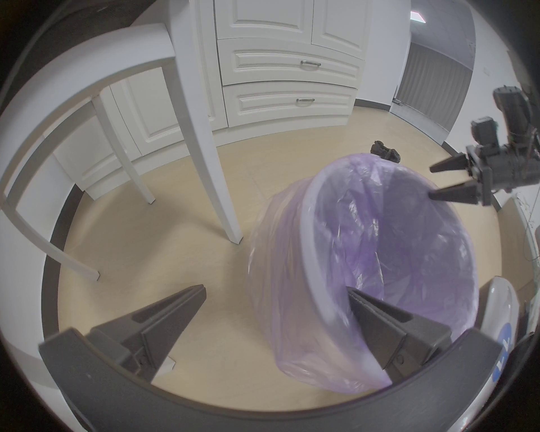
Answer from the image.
> the depth at the spot at [242, 223]? Answer in a sentence.
The range from the camera to the spot at [242, 223] is 0.387 m.
> Along the viewing direction, how far away is the spot at [248, 294]? Answer in a sentence.
The range from the camera to the spot at [248, 294] is 0.283 m.
> From where this photo was taken, how far away is the spot at [204, 218]? Answer in a sentence.
In this image, the depth of the spot at [204, 218] is roughly 0.397 m.
> How far off is the spot at [188, 176] from whoever took this picture? Answer in a sentence.
The spot at [188, 176] has a depth from the camera of 0.509 m.
> Measure the spot at [246, 169] to the spot at [248, 294], straight line. Answer in a sentence.
The 3D distance between the spot at [246, 169] and the spot at [248, 294] comes to 0.419 m.
> In this image, which is closer: the spot at [246, 169] or the spot at [356, 134]? Answer in a sentence.
Of the spot at [246, 169] and the spot at [356, 134], nearest the camera position is the spot at [246, 169].
